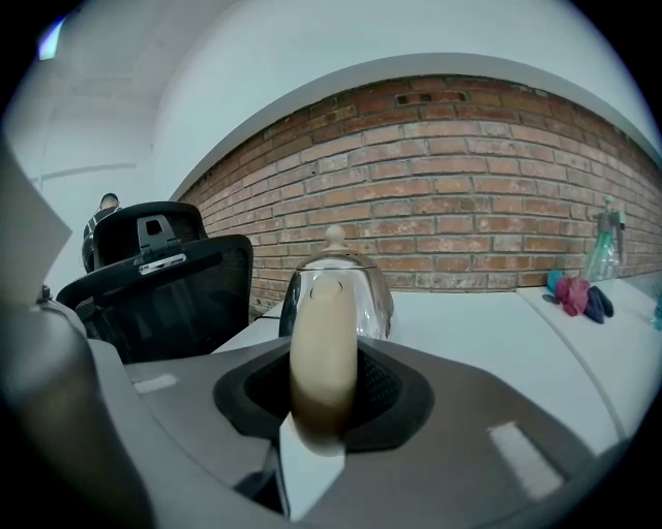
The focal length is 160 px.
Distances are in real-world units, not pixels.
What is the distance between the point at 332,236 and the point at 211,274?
0.369 m

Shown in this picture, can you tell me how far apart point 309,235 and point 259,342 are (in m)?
0.413

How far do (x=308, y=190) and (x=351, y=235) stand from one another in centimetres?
23.4

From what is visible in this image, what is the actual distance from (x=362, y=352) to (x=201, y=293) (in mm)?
436

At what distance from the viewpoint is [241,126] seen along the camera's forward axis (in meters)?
0.458

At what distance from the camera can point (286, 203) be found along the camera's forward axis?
61.8 centimetres

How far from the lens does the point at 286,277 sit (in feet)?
2.370

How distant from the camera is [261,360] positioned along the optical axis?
67 mm

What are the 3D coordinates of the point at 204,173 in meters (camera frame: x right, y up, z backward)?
(-0.787, 0.538, -0.758)

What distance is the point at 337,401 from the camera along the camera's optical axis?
6.8 cm

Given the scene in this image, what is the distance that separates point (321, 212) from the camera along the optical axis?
56.5 centimetres

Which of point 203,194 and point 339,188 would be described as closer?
point 339,188

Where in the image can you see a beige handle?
[322,351]

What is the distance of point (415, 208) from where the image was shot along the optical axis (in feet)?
1.421

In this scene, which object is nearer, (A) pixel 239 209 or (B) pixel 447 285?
(B) pixel 447 285

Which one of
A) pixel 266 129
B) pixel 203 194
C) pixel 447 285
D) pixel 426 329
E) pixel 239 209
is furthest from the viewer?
pixel 203 194

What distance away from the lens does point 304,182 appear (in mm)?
561

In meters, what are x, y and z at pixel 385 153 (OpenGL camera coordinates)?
(0.175, 0.330, -0.423)
